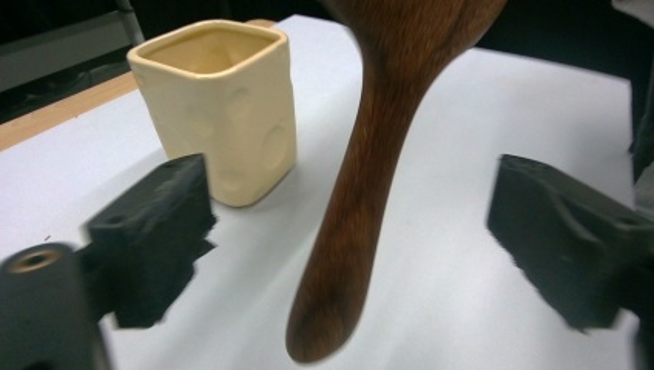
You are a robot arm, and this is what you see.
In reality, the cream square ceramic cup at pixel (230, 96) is 100mm wide.
